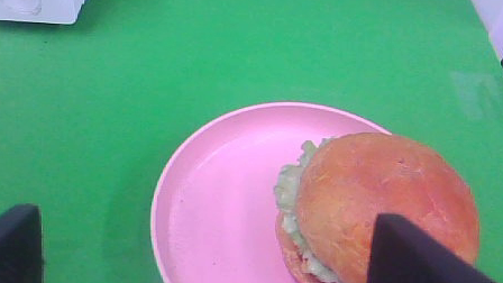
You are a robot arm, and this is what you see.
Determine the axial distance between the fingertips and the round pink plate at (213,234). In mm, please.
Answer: Estimated 229 mm.
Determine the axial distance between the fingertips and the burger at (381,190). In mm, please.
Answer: Estimated 153 mm.
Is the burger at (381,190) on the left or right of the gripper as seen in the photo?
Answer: Right, judging by the image.
